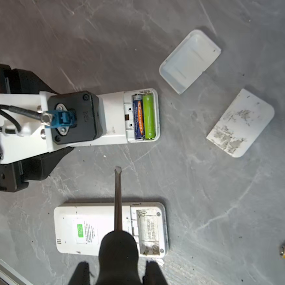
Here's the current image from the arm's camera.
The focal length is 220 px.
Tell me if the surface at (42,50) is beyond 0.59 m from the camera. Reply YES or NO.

NO

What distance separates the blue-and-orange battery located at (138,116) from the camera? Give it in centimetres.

Its depth is about 23.8 cm.

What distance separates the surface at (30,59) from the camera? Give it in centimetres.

The surface at (30,59) sits about 29.5 cm away.

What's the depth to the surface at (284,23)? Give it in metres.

The camera is 0.224 m from the surface at (284,23).

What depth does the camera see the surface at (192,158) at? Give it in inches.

The camera is 9.5 in from the surface at (192,158).

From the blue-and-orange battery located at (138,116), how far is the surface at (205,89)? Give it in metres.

Roughly 0.074 m.

